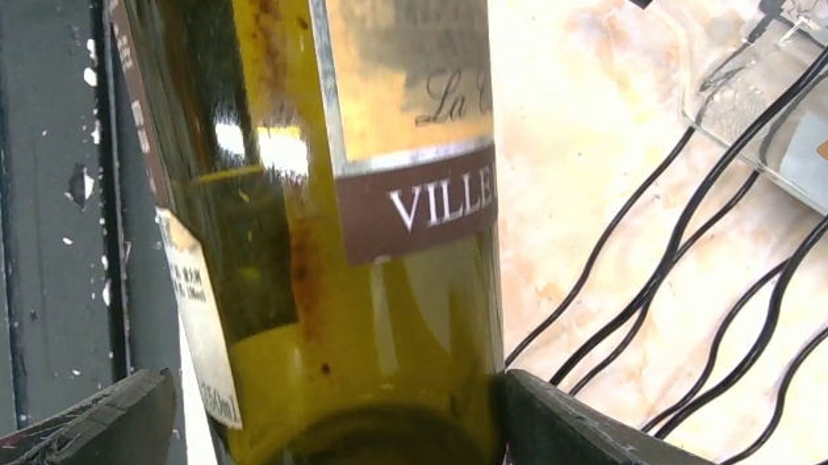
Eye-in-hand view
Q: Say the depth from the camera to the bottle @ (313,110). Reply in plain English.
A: The bottle @ (313,110) sits about 3.5 in away.
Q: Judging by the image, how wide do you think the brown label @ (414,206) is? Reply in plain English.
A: Close to 0.6 in.
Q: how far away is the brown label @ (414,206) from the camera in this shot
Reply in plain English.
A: About 3.9 in from the camera.
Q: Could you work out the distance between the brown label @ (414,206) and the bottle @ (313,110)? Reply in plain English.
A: Approximately 0.9 in.
